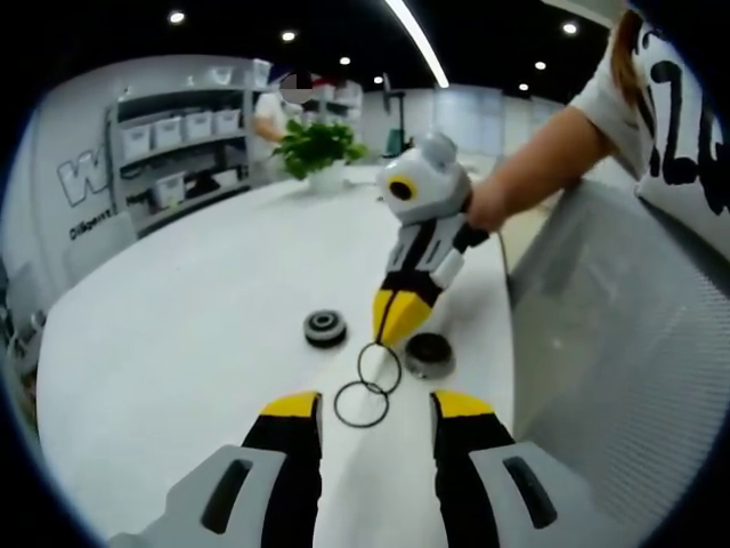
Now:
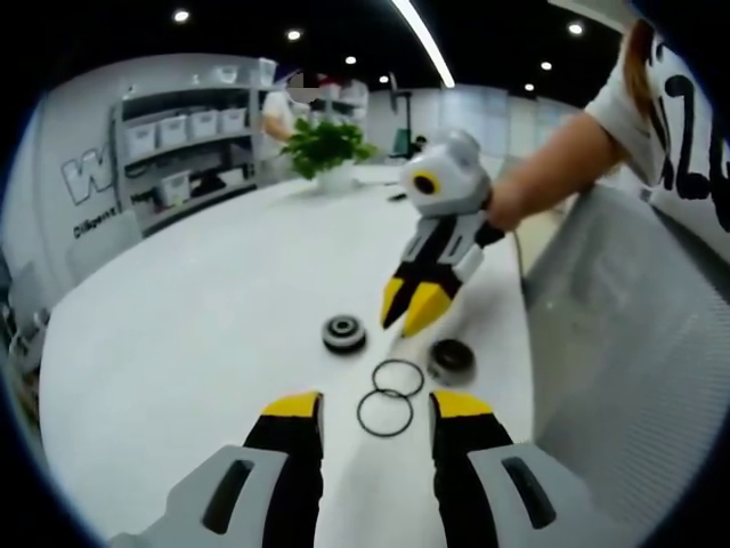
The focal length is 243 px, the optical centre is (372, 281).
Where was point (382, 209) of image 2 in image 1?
[372, 209]
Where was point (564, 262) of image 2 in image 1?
[549, 257]
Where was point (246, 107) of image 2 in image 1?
[241, 109]
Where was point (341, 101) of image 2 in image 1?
[335, 101]
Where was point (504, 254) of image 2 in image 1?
[490, 251]
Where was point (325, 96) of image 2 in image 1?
[319, 97]
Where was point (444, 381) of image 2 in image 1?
[422, 375]
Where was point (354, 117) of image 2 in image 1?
[348, 117]
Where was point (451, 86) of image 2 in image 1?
[445, 86]
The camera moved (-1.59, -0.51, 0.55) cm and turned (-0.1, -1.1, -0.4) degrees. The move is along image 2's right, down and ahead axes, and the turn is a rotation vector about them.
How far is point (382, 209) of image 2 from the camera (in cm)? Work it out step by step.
Match in image 1: (372, 209)
Lens distortion: small
Corrected for the turn = (372, 209) rotated by (0.1, 1.1, 0.4) degrees = (377, 209)
Shift in x = 377 − 382 = -5 px, too small to triangulate
Depth by eye ≈ 64.6 cm
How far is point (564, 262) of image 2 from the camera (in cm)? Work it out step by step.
Match in image 1: (549, 257)
Lens distortion: too large to triangulate
Depth by eye ≈ 25.8 cm
